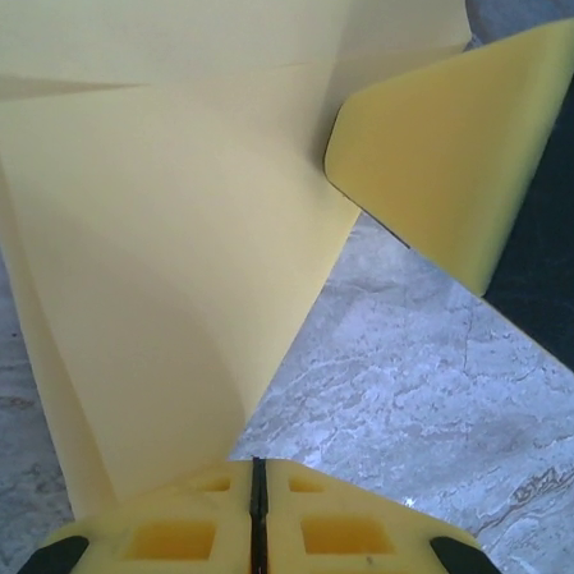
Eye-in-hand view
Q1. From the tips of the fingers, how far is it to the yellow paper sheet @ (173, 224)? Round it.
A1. 0.05 metres

